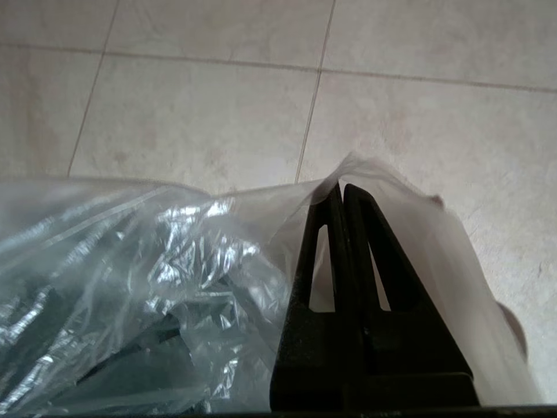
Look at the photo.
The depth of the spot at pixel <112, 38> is 0.504 meters.
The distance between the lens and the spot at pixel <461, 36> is 0.358 meters.
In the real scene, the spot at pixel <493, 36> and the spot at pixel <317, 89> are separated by 0.183 meters, point to point.
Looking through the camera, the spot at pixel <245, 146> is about 0.419 meters away.
